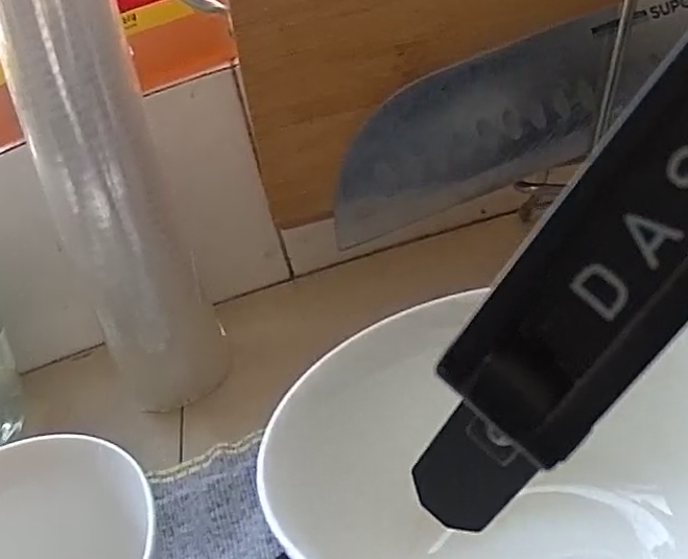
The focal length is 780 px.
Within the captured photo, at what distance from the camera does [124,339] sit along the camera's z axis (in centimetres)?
29.4

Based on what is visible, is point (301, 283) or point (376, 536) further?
point (301, 283)

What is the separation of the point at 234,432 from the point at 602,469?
13.8 cm

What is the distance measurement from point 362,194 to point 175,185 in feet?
0.376

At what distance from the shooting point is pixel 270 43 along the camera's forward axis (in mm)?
278

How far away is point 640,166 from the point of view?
0.069 metres

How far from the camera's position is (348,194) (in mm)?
278

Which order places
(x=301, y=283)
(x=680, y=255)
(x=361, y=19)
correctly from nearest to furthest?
1. (x=680, y=255)
2. (x=361, y=19)
3. (x=301, y=283)

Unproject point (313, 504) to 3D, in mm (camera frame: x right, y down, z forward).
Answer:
(-7, 46, 159)

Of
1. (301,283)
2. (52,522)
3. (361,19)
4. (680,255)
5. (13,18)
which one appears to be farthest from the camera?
(301,283)

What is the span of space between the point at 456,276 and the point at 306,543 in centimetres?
20.7

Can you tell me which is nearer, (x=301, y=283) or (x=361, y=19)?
(x=361, y=19)

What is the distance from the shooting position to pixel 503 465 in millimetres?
114

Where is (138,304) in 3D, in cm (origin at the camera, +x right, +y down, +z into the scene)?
(-7.8, 0.8, 28.8)

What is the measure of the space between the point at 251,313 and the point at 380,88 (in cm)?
12.9

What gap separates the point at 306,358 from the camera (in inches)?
12.07

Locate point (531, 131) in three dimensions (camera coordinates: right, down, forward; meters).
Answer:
(0.066, -0.054, 0.272)

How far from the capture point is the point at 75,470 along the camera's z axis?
193mm

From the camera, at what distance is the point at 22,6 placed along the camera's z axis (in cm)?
24.1

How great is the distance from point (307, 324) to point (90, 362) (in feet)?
0.378

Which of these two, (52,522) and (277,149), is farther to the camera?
(277,149)

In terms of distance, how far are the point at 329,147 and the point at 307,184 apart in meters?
0.015

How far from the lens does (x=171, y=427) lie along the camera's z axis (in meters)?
0.291
